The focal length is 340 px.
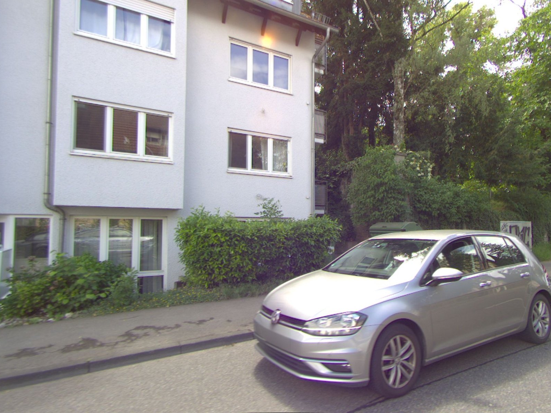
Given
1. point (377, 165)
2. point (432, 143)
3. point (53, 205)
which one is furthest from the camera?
point (432, 143)

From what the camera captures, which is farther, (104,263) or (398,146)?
(398,146)

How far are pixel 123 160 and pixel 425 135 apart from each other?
12723mm

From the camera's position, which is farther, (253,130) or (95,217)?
(253,130)

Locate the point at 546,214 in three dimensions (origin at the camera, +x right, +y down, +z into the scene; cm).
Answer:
(1465, 41, 1794)

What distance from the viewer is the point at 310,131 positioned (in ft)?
37.0

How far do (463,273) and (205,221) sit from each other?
5150 mm

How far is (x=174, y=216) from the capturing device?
922 cm

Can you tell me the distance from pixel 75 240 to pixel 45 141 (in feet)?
7.60

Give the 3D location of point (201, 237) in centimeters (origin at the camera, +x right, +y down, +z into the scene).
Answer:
(-152, 63, 704)

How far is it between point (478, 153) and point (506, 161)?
1070 millimetres

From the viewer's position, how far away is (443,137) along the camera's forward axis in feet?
47.0

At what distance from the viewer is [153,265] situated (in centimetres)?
935

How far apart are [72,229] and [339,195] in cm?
1041

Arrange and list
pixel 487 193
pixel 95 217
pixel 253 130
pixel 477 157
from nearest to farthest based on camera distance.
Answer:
pixel 95 217 → pixel 253 130 → pixel 477 157 → pixel 487 193

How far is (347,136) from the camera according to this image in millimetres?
16596

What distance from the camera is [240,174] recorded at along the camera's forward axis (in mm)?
10188

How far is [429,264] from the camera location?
138 inches

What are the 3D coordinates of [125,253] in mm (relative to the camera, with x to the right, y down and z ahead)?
(-3927, 1188, 8987)

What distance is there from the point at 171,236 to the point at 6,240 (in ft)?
11.4

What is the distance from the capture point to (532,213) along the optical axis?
17.1 m

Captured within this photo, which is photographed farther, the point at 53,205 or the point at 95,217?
the point at 95,217

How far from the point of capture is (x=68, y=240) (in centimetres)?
814
